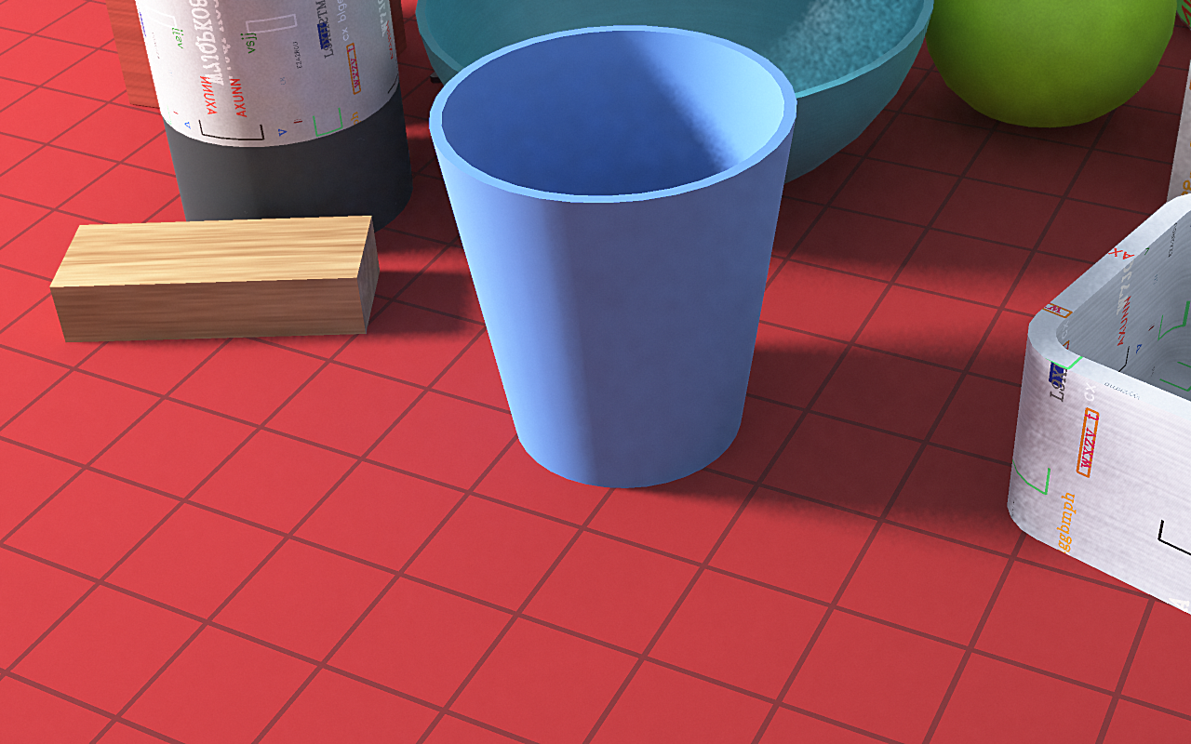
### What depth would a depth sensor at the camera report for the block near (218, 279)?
0.502 meters

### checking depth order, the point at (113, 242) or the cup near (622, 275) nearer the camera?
The cup near (622, 275)

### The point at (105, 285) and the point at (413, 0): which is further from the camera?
The point at (413, 0)

